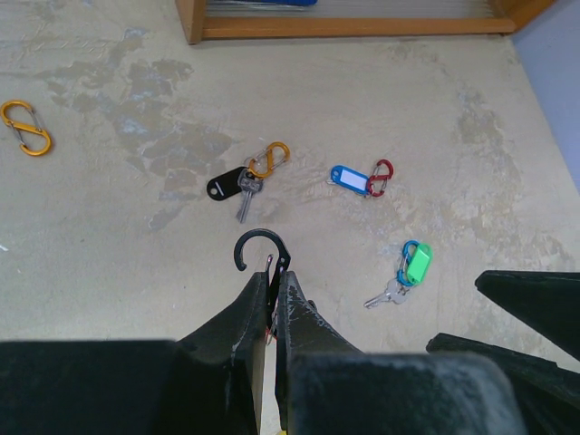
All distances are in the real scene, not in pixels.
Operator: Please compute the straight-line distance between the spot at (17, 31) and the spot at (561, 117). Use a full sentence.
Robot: Between the spot at (17, 31) and the spot at (561, 117), the distance is 69.0 centimeters.
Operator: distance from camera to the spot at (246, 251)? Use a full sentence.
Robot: By my estimate, the spot at (246, 251) is 32.7 centimeters from the camera.
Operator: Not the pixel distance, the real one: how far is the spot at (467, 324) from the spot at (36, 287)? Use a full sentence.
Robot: The straight-line distance between the spot at (467, 324) and the spot at (36, 287) is 41.4 centimeters.
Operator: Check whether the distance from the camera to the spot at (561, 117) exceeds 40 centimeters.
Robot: Yes
